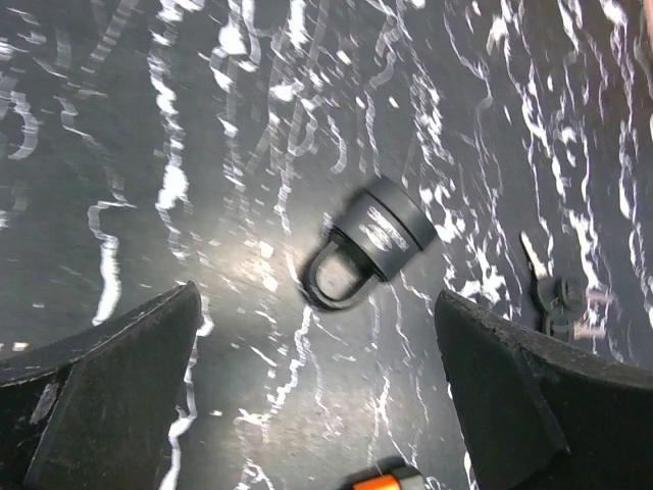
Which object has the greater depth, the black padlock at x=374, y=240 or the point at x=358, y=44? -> the point at x=358, y=44
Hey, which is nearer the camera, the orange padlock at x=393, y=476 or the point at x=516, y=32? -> the orange padlock at x=393, y=476
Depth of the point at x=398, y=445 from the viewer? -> 25.8 cm
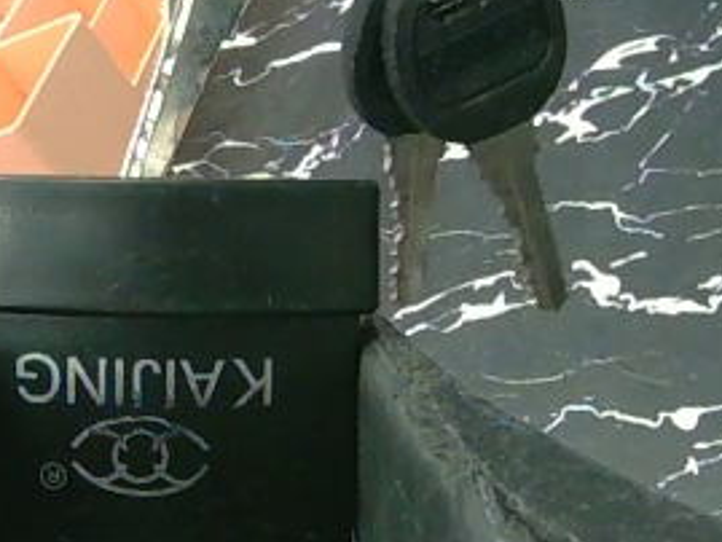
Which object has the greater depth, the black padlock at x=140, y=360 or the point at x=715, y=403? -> the point at x=715, y=403
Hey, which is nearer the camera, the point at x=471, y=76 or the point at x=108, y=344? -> the point at x=108, y=344
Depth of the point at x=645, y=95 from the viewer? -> 40.3 cm
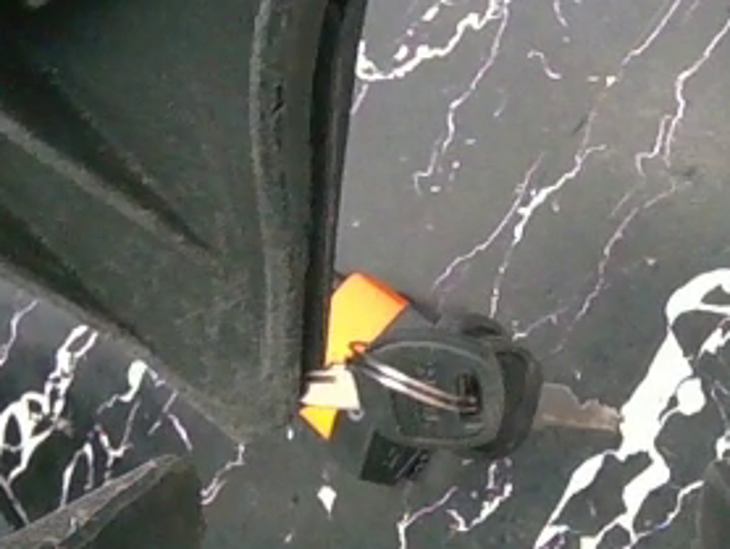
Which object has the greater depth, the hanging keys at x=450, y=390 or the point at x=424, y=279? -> the point at x=424, y=279
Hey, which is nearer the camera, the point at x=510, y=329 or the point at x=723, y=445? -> the point at x=723, y=445
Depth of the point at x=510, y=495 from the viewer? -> 25.9 cm
